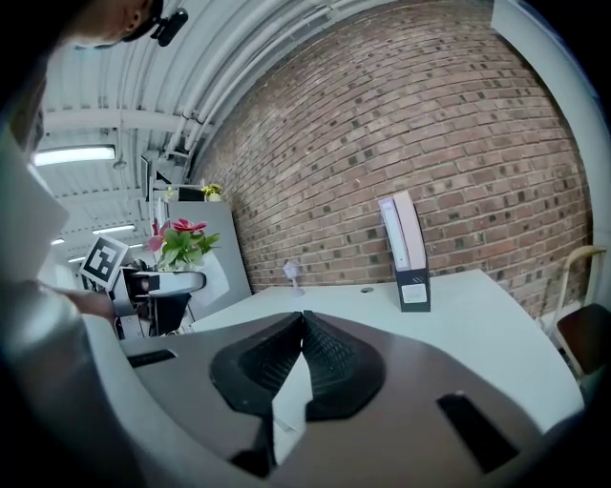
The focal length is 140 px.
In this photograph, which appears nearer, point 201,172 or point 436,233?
point 436,233

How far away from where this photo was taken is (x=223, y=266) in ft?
3.283

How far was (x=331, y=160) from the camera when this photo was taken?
67.0 centimetres

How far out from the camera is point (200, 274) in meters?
0.184

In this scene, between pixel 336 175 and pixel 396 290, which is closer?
pixel 396 290

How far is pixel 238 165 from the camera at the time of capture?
112.6cm

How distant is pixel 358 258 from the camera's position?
676 millimetres

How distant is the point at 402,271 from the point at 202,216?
1218 mm

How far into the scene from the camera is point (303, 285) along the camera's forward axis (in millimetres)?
898

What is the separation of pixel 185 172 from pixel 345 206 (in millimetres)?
2608

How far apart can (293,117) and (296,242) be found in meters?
0.803

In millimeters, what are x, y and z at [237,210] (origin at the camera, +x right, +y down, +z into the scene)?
(-620, -288, 1212)

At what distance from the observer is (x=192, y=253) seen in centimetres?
19.2

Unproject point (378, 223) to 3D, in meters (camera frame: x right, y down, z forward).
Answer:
(0.322, -0.083, 0.599)

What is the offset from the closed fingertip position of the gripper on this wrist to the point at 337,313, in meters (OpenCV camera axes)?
(0.121, 0.205, 0.378)

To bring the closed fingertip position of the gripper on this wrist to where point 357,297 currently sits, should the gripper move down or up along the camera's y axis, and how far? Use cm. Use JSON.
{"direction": "down", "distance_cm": 17.8}

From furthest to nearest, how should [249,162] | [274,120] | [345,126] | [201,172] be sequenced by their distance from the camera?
1. [201,172]
2. [249,162]
3. [274,120]
4. [345,126]

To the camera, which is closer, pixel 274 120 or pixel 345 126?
pixel 345 126

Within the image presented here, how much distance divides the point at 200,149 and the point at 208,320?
2387mm

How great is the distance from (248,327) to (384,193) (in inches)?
26.36

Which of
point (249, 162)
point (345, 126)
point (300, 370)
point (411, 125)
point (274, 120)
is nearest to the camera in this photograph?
point (300, 370)

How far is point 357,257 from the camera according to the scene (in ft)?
2.225

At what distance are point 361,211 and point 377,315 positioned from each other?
446 mm

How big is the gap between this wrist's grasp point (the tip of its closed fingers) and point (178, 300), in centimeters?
21.4

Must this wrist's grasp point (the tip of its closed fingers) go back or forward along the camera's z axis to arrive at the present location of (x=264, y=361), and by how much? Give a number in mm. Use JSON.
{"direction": "back", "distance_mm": 44}

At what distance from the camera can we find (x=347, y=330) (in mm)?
77

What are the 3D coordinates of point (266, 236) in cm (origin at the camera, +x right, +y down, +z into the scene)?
(-28.5, -3.8, 102.6)
